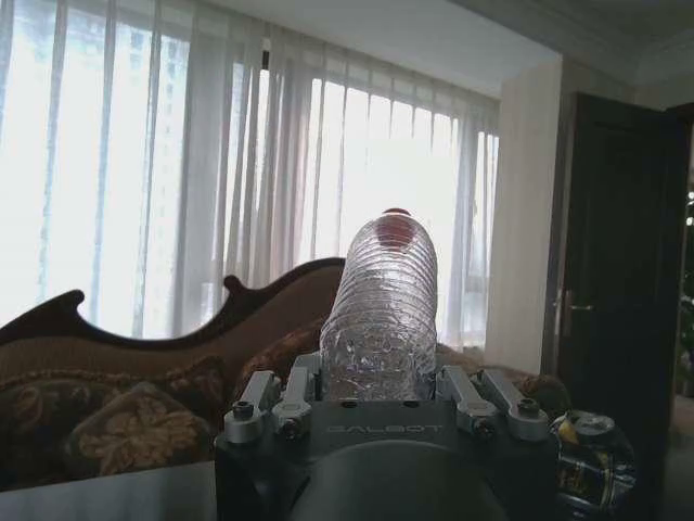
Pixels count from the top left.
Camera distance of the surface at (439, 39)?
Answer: 222 cm
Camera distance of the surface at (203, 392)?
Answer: 148 cm
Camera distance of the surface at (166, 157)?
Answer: 216 cm
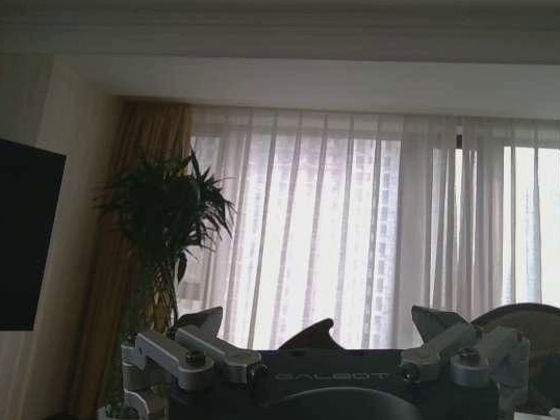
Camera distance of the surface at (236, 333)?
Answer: 281 cm
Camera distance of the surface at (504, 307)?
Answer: 203 cm
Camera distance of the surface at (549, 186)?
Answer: 271 cm
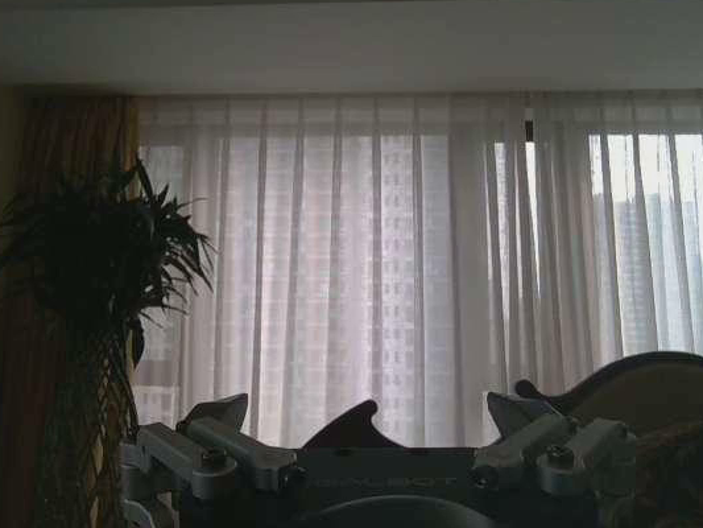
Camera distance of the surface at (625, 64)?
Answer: 222 cm
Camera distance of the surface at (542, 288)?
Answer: 248 cm
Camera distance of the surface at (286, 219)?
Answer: 256 cm
